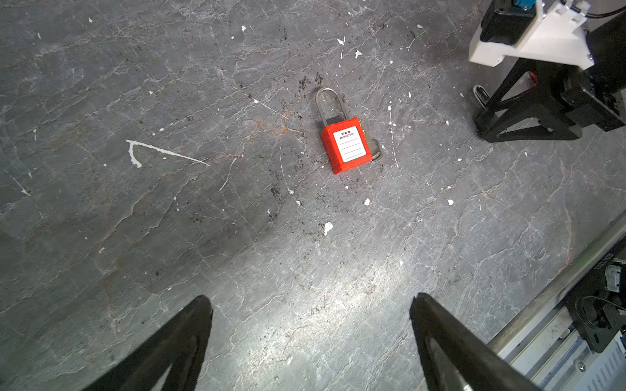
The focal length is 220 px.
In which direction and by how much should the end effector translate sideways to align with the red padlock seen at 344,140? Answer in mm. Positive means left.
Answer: -35
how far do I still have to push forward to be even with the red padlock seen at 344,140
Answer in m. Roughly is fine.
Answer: 0.15
